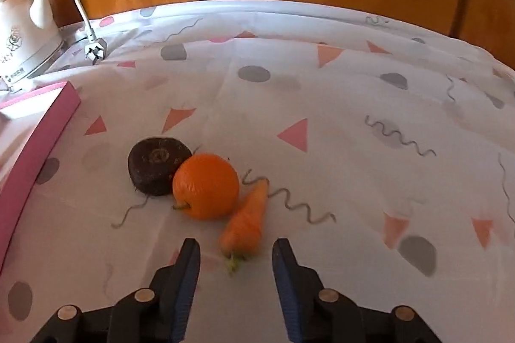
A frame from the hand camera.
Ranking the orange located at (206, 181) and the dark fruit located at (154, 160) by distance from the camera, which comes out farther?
the dark fruit
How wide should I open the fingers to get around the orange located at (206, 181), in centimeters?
3.7 cm
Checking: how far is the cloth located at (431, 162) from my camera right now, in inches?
6.3 in
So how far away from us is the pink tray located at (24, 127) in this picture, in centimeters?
24.3 cm
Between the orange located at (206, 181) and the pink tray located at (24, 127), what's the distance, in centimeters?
27.5 cm
